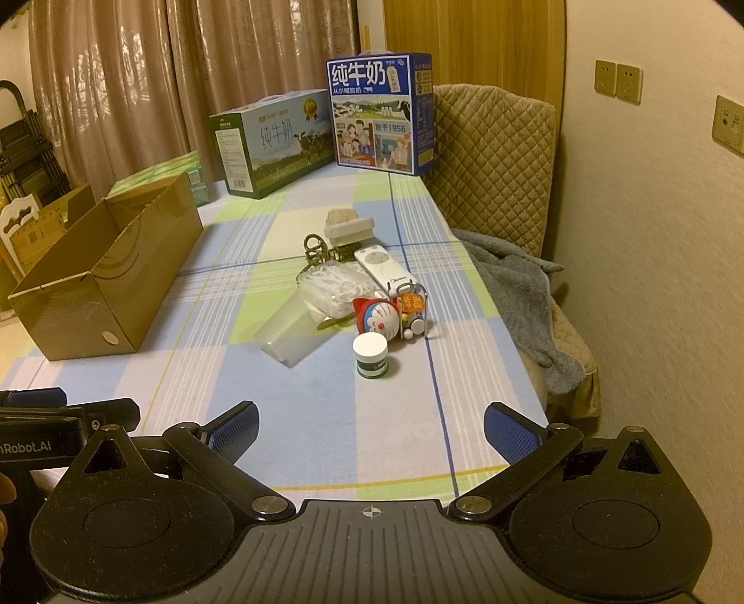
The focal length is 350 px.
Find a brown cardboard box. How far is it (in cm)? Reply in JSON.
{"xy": [91, 298], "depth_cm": 31.2}
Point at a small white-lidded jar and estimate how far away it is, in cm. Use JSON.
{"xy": [370, 347], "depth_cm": 31.5}
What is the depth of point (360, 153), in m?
0.756
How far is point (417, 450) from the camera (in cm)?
26.7
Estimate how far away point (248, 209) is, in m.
0.670
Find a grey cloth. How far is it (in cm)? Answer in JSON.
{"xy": [515, 278], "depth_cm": 78.6}
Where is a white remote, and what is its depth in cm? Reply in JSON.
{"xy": [378, 263], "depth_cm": 44.9}
